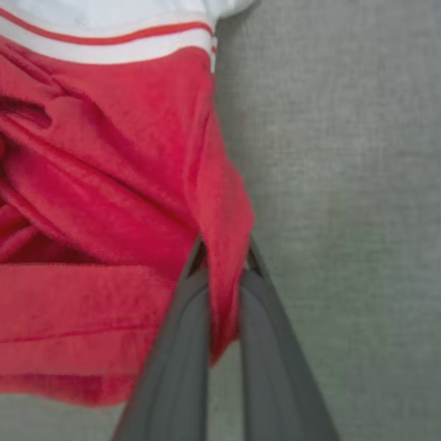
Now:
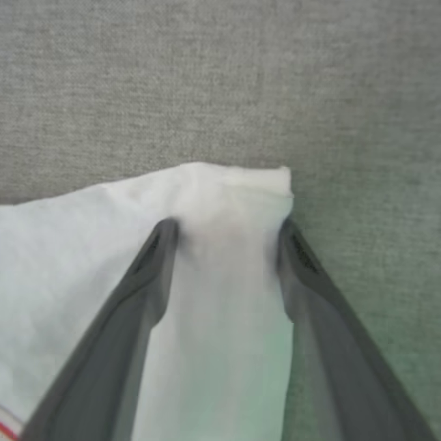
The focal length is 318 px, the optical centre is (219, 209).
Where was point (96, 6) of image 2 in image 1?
out of view
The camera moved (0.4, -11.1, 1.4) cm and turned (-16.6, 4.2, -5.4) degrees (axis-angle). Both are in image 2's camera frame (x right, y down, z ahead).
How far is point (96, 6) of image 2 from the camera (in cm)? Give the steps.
Same point in image 1: out of view, so can't triangulate
Estimated depth ≈ 9.4 cm
